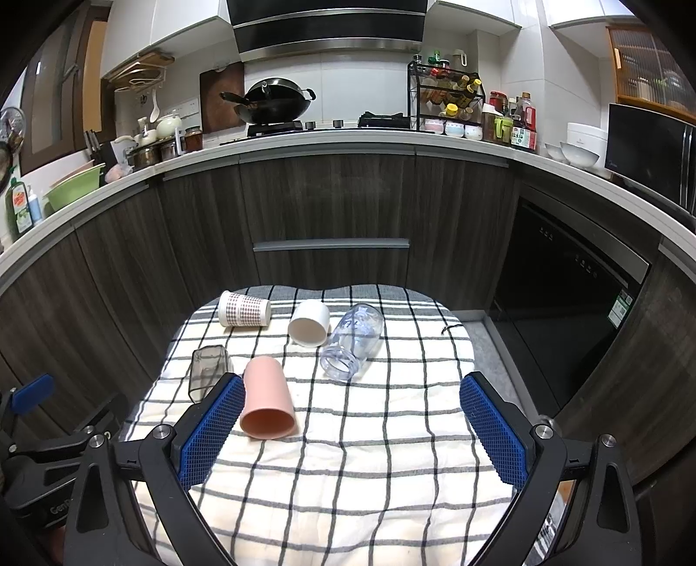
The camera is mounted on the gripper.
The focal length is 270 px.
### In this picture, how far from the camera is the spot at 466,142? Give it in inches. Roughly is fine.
The spot at 466,142 sits 28 in from the camera.

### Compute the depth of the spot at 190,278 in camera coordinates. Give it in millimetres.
In camera coordinates, the spot at 190,278 has a depth of 1042 mm.

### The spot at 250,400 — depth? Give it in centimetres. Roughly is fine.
The camera sees the spot at 250,400 at a depth of 30 cm.

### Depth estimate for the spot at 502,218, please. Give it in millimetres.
In this image, the depth of the spot at 502,218 is roughly 882 mm.

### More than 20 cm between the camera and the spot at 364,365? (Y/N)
Y

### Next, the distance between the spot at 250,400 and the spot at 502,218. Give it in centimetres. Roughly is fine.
The distance separating the spot at 250,400 and the spot at 502,218 is roughly 101 cm.

